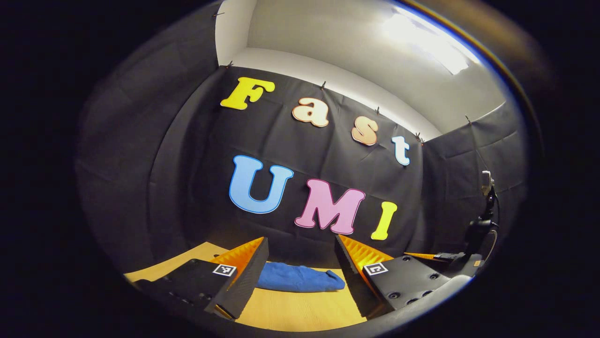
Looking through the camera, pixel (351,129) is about 79.6 centimeters away.
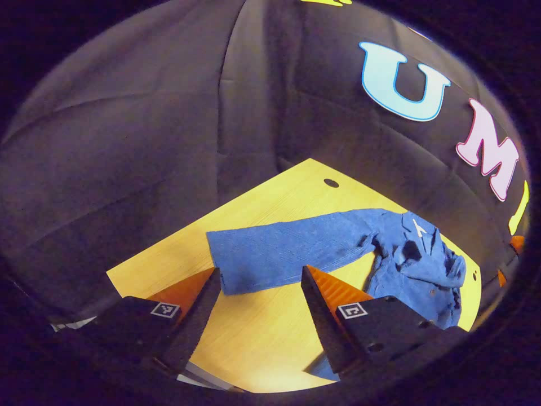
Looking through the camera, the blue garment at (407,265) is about 27.8 centimeters away.
